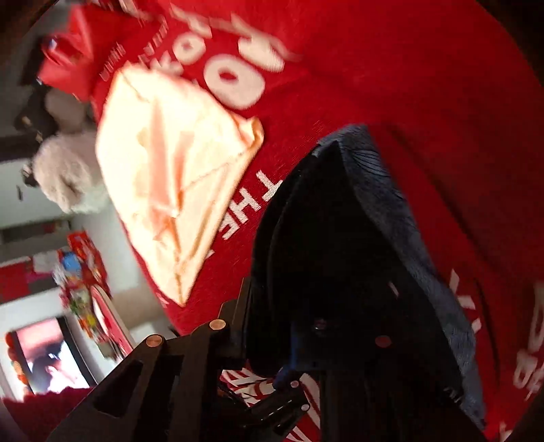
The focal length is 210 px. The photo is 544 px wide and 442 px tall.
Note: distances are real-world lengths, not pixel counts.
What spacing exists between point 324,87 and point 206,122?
168 millimetres

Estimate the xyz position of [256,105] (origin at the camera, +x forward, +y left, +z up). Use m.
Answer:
(0.237, 0.017, 0.161)

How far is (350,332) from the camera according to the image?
0.234 feet

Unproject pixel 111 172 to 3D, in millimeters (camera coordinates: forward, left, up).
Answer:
(412, 409, 148)

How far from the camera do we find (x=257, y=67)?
0.745ft

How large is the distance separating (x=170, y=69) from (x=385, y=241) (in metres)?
0.480

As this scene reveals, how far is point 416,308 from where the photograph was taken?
166 mm

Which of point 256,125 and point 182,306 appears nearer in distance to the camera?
point 256,125

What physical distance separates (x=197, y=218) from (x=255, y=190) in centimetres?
9.3

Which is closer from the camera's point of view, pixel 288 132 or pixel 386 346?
pixel 386 346

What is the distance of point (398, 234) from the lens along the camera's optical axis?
0.172 metres

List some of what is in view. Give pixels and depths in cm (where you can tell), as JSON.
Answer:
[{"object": "pants", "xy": [340, 255]}, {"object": "cream garment", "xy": [176, 190], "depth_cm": 29.0}]

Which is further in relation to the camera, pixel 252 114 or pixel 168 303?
pixel 168 303

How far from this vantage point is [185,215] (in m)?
0.286

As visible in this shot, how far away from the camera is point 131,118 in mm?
352

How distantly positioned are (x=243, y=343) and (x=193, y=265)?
243 mm

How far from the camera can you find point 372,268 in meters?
0.173

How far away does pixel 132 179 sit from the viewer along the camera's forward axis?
349 mm
